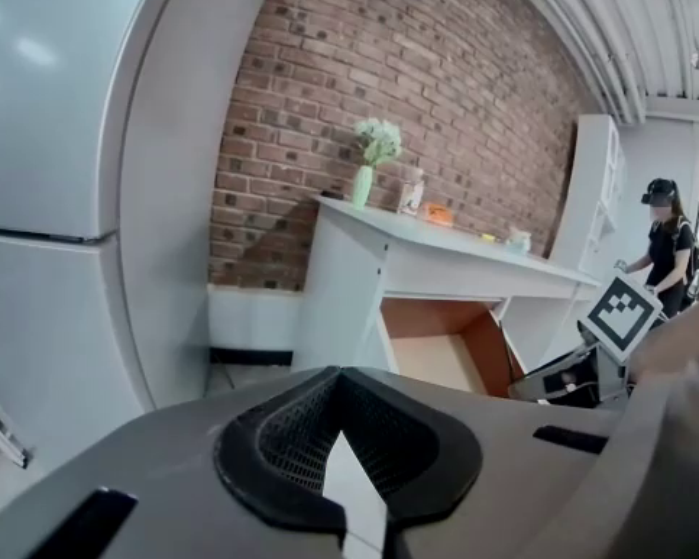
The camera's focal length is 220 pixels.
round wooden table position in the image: not visible
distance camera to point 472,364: 44 centimeters
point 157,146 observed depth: 19 centimeters
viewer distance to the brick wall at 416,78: 64 centimeters
